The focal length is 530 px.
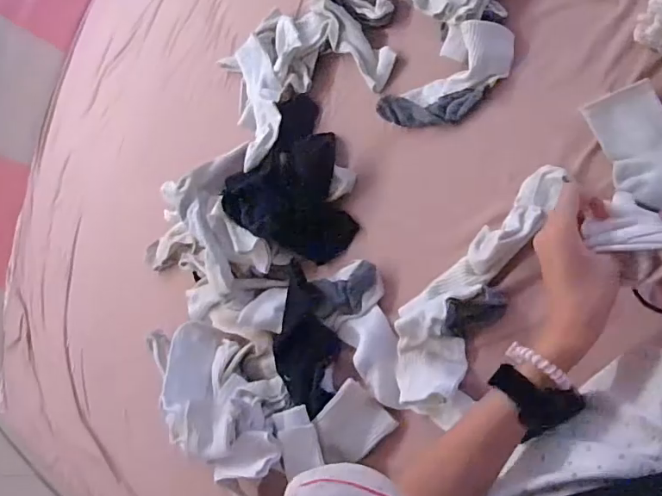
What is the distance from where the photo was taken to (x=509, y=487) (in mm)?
369

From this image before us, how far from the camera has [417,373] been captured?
53.5cm

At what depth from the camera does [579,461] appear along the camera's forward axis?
1.148 feet

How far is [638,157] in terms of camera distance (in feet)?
1.457

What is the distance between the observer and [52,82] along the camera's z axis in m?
1.304

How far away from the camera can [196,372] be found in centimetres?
66.9

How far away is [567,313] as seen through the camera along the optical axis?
0.377 metres

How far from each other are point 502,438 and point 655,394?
12.6 centimetres

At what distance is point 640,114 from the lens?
44.5cm

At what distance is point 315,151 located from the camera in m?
0.692

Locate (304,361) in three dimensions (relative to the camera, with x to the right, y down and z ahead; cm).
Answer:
(-3.5, 13.2, 61.7)

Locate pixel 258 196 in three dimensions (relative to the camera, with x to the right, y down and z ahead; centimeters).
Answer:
(-9.6, -6.5, 68.9)

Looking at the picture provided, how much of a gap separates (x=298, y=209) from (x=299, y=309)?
0.131 m

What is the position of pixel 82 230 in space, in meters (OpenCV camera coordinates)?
(-0.537, -0.028, 1.041)
